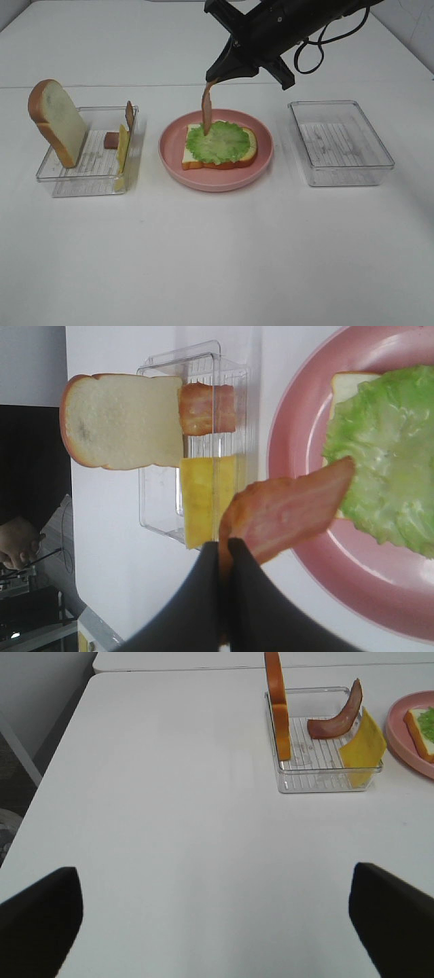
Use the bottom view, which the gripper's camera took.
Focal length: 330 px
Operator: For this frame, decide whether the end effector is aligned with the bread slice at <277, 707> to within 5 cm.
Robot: no
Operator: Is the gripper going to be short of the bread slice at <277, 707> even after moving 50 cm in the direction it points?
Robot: no
